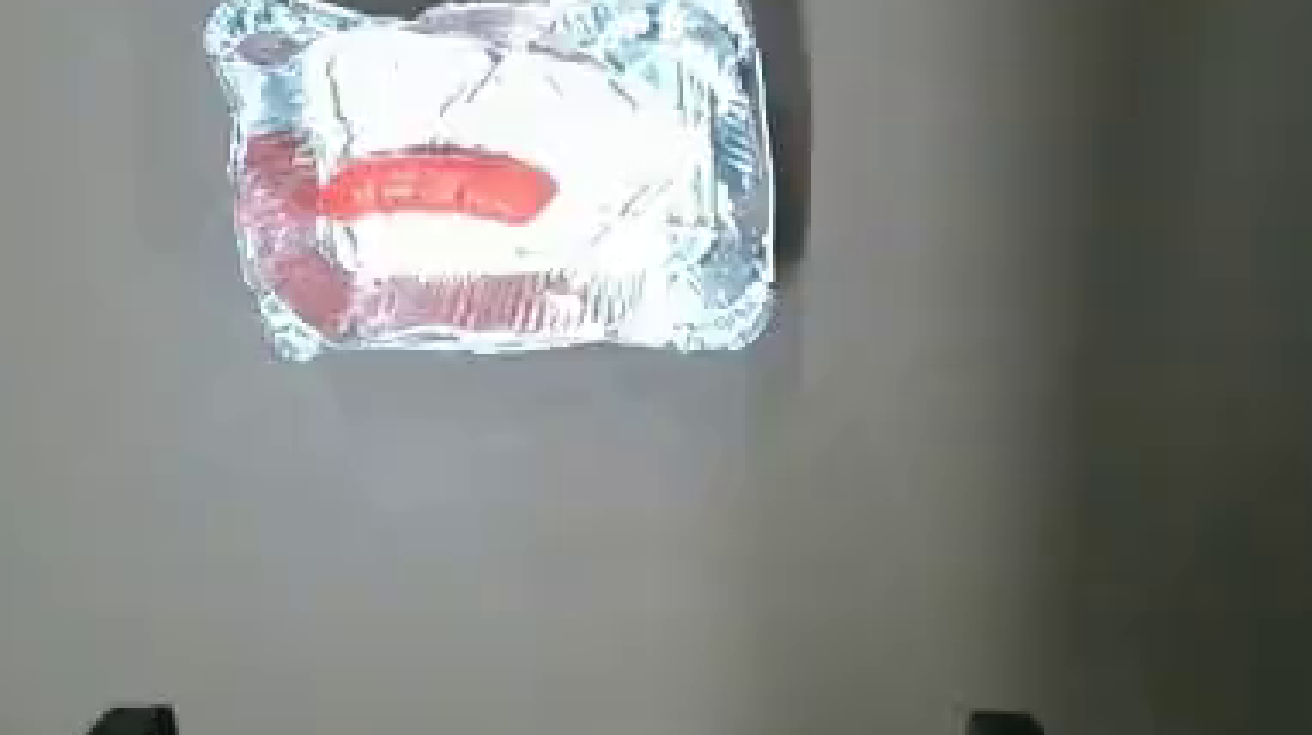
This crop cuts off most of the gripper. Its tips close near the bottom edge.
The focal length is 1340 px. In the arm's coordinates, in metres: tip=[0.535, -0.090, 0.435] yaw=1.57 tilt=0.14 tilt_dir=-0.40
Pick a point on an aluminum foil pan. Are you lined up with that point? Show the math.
Aluminum foil pan: pixel (492, 159)
Where the gripper would land: (703, 166)
Gap right in the image: about -0.090 m
Gap up in the image: about 0.003 m
Image right, in the arm's axes = (cos(yaw), sin(yaw)) = (cos(1.57), sin(1.57)) = (0.001, 1.000)
Image up, in the arm's axes = (-sin(yaw), cos(yaw)) = (-1.000, 0.001)
Move = gap right * image right + gap up * image up = -0.090 * (0.001, 1.000) + 0.003 * (-1.000, 0.001) = (-0.003, -0.090) m
Goal = tip + move = (0.535, -0.090) + (-0.003, -0.090) = (0.532, -0.180) m
Length of the move = sqrt((-0.003)^2 + (-0.090)^2) = 0.090 m
Lined up (within 0.02 m)? 0.090 >= 0.02, so no
